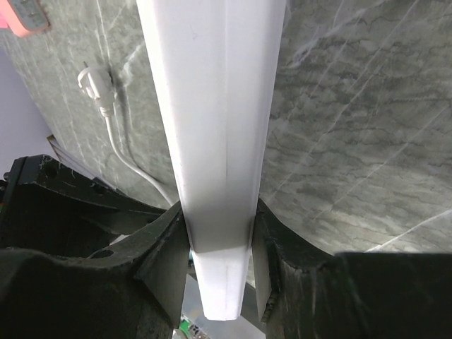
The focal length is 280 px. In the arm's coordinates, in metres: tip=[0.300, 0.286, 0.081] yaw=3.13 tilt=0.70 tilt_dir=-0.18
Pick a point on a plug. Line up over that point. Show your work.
Plug: at (94, 80)
Spot straight below the gripper: (287, 143)
Error right in the picture ≈ -0.205 m
Error up in the picture ≈ -0.009 m, ignoring height (the point only appears above the landing spot because of the viewpoint)
Picture right, in the arm's axes = (cos(yaw), sin(yaw)) = (cos(3.13), sin(3.13)) = (-1.000, 0.012)
Picture up, in the arm's axes = (-sin(yaw), cos(yaw)) = (-0.012, -1.000)
Move = error right * picture right + error up * picture up = -0.205 * (-1.000, 0.012) + (-0.009) * (-0.012, -1.000) = (0.205, 0.007) m
Goal = tip + move = (0.300, 0.286) + (0.205, 0.007) = (0.505, 0.293) m
Length of the move = sqrt(0.205^2 + 0.007^2) = 0.205 m
Lined up to begin with (within 0.02 m)? 0.205 >= 0.02, so no
